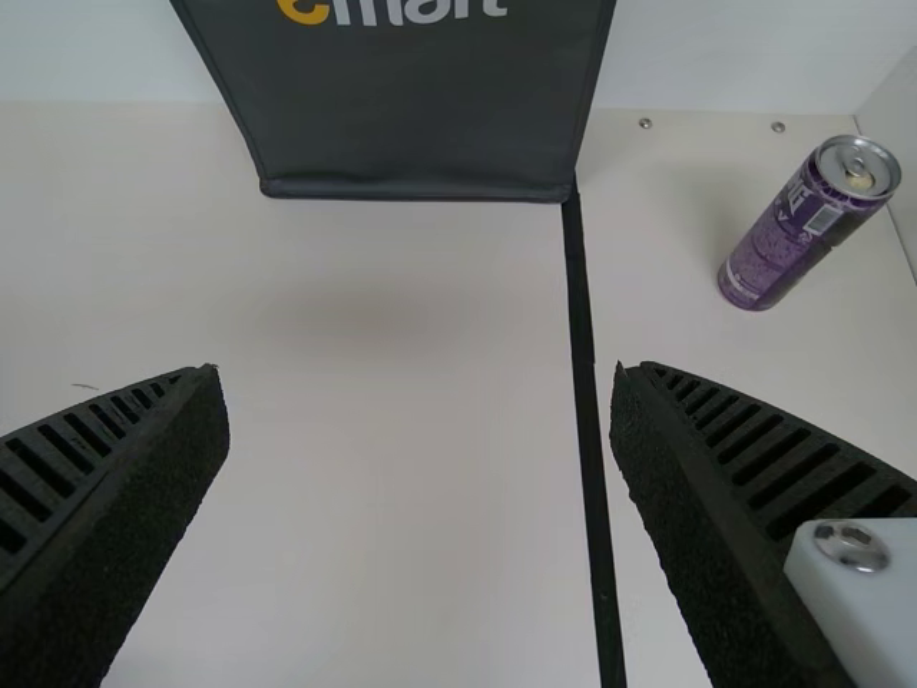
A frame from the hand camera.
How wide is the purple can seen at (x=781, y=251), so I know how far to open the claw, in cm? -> That'd be about 5.5 cm.
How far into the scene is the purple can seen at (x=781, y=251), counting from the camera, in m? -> Close to 0.422 m.
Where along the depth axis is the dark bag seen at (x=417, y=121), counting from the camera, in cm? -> The dark bag seen at (x=417, y=121) sits about 46.4 cm away.
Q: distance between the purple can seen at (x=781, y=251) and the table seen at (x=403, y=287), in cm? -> Close to 30.4 cm.
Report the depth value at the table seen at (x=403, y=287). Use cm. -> That's 50.0 cm.
